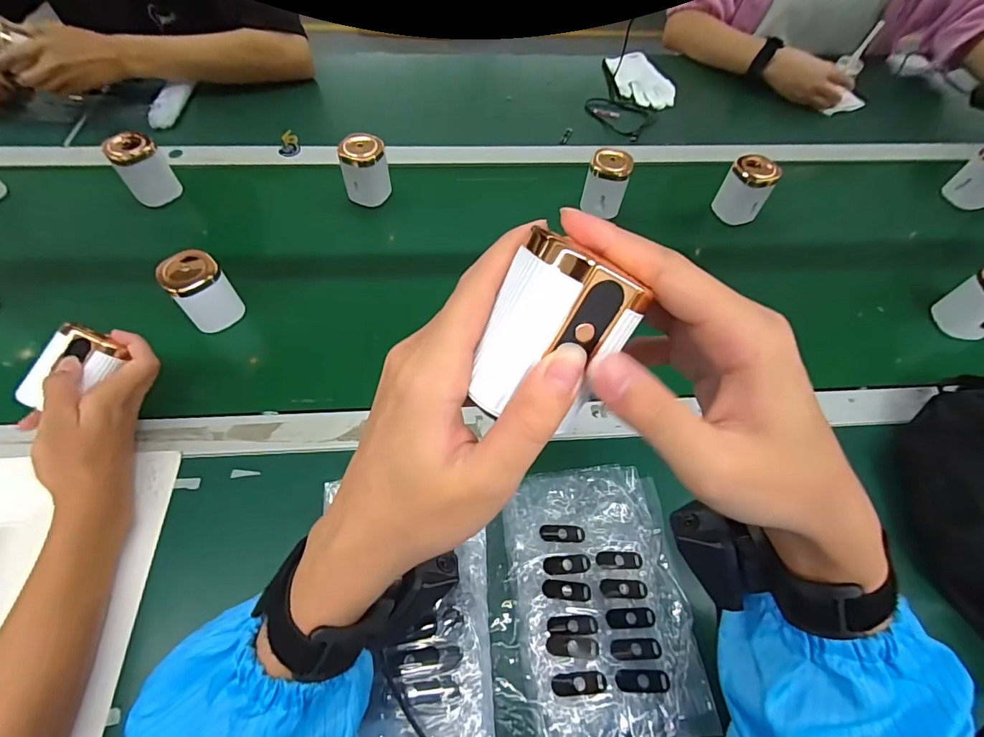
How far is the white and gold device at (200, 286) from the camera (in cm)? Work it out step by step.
Opposite edges: (172, 255), (233, 325)
Physical size: about 10.1 cm
Size in the image = sqrt((233 - 172)^2 + (325 - 255)^2) = 93 px
Focal length: about 460 px
Depth = focal length * physical size / size in the image = 460 * 10.1 / 93 = 50.0 cm
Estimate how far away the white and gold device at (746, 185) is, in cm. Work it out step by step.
Opposite edges: (765, 156), (726, 224)
Physical size: about 10.8 cm
Size in the image = sqrt((765 - 726)^2 + (224 - 156)^2) = 78 px
Depth = focal length * physical size / size in the image = 460 * 10.8 / 78 = 63.7 cm
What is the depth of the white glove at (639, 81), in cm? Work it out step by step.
Opposite edges: (611, 58), (663, 109)
Physical size: about 13.3 cm
Size in the image = sqrt((663 - 611)^2 + (109 - 58)^2) = 73 px
Depth = focal length * physical size / size in the image = 460 * 13.3 / 73 = 83.8 cm
